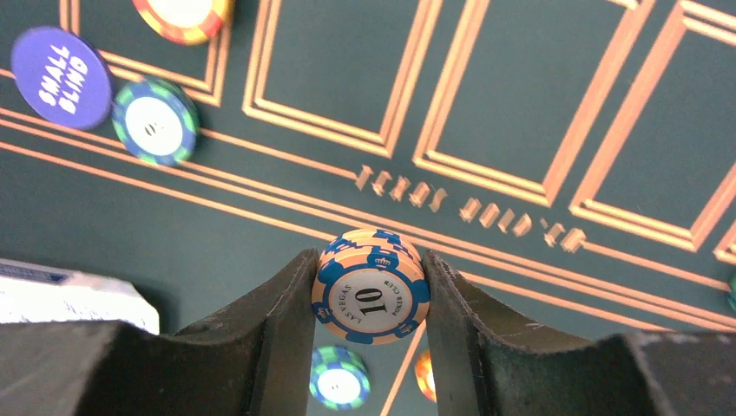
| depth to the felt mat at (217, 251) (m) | 0.22 |
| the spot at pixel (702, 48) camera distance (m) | 0.18 |
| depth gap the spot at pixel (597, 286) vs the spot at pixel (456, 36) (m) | 0.05 |
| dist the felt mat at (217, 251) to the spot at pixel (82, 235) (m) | 0.08 |
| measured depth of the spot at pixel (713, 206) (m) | 0.20 |
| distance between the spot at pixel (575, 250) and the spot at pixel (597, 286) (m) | 0.03 |
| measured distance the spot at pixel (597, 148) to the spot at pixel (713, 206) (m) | 0.08 |
